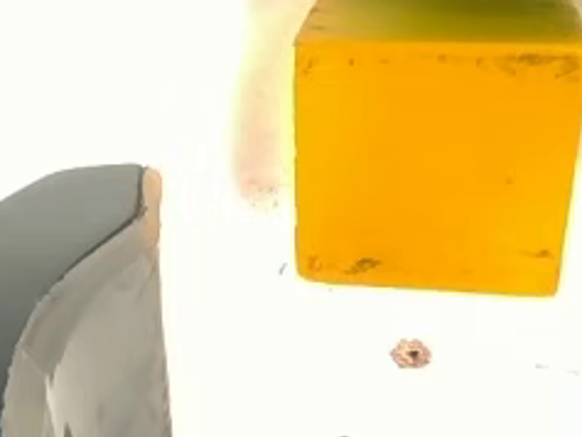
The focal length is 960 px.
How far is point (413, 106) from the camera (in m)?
0.136
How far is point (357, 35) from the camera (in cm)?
13.6
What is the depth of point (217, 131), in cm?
18.9
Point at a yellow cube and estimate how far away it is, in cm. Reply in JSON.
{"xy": [438, 89], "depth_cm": 13.3}
